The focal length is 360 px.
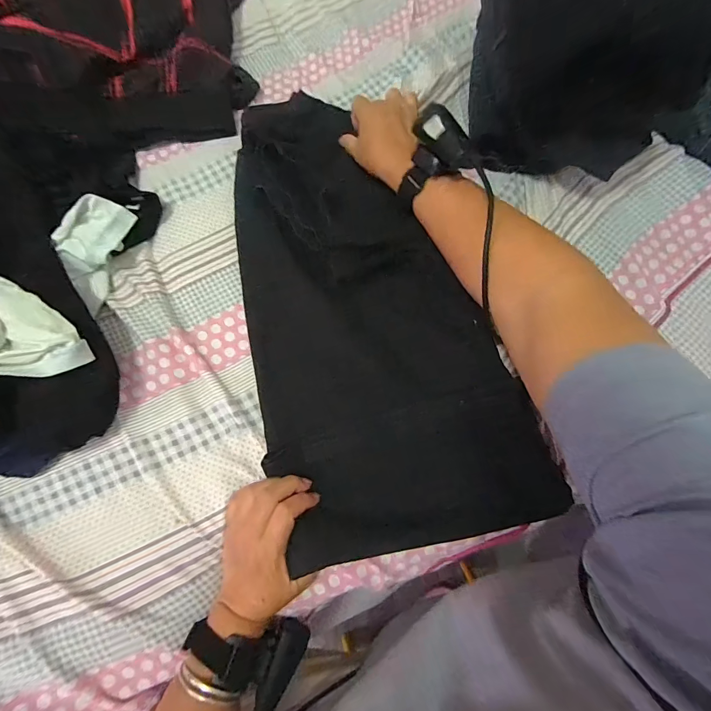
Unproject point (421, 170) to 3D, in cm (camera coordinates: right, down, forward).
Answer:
(6.5, -18.2, 35.4)

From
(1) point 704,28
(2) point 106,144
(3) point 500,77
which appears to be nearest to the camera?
(1) point 704,28

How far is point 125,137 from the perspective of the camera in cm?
44.3

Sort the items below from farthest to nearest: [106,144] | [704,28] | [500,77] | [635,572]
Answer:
[106,144] > [500,77] > [704,28] > [635,572]

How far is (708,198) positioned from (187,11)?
660 mm

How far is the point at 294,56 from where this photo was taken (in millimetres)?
498

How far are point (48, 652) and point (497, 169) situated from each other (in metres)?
0.644

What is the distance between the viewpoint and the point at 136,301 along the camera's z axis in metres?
0.393

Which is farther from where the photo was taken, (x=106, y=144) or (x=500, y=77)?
(x=106, y=144)

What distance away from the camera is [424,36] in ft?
1.639

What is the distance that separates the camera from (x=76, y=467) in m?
0.348

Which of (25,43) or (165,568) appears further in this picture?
(25,43)

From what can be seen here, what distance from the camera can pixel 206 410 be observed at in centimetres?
36.7

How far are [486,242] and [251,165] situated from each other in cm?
27.3

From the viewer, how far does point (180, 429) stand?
359 millimetres

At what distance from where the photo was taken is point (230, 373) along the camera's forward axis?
0.374 metres

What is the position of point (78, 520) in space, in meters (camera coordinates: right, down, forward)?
(-0.257, 0.153, 0.333)

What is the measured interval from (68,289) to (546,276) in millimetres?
440

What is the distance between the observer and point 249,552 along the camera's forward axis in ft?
1.015

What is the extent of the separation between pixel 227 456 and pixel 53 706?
238 millimetres

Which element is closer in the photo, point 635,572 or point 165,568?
point 635,572

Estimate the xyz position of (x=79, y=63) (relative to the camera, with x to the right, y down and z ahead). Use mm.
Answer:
(-315, -333, 409)
